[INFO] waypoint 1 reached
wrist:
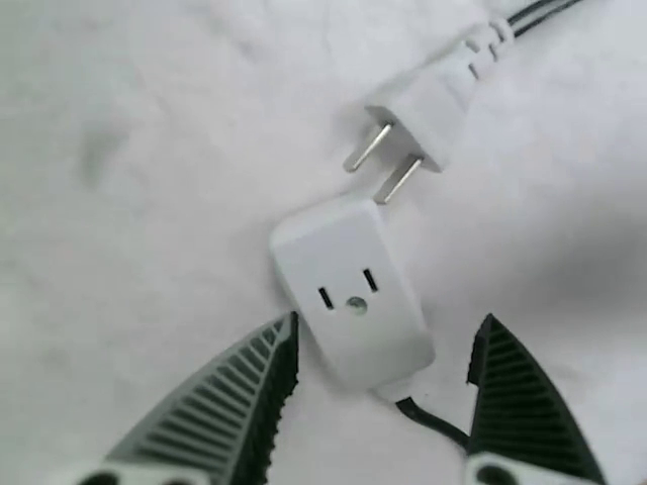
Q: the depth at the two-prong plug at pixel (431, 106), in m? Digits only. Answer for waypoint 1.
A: 0.108
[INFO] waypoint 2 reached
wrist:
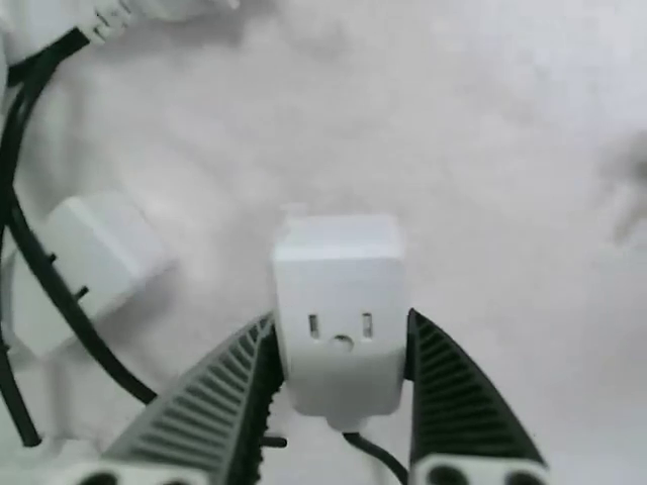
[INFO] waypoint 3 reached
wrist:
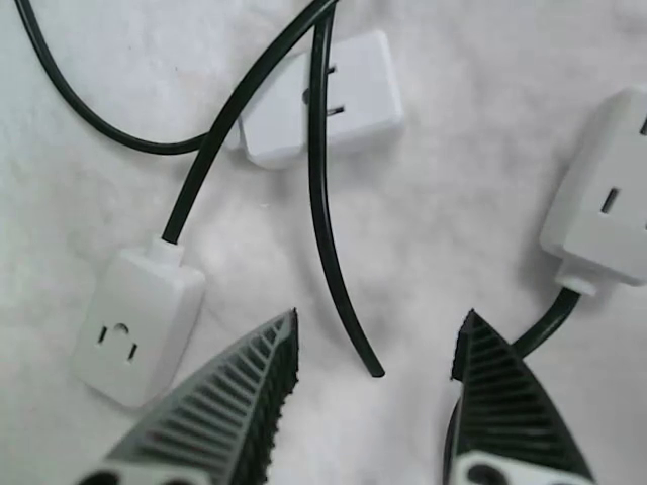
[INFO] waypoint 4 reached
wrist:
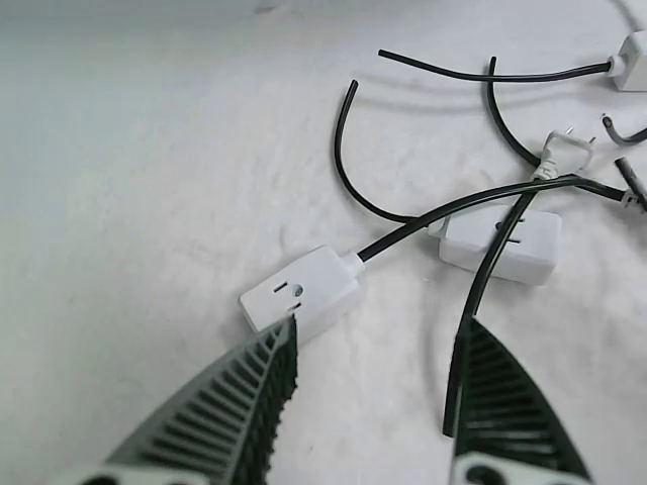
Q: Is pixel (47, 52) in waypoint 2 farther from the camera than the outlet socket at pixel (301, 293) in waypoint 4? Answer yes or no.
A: no
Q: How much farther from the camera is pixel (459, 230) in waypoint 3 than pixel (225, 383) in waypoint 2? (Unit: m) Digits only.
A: 0.036
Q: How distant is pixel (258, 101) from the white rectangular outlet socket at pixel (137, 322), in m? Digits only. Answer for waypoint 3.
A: 0.071
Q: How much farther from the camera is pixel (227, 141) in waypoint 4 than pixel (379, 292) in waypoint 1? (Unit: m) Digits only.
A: 0.111
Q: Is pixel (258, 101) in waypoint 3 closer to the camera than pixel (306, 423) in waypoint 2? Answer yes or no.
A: yes
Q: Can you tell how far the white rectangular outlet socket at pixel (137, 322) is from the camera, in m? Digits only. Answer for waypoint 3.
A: 0.132
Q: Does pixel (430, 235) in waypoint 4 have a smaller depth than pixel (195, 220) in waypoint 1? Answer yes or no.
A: no
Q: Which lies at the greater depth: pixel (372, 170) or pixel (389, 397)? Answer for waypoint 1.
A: pixel (389, 397)
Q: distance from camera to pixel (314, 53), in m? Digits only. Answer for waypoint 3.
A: 0.116
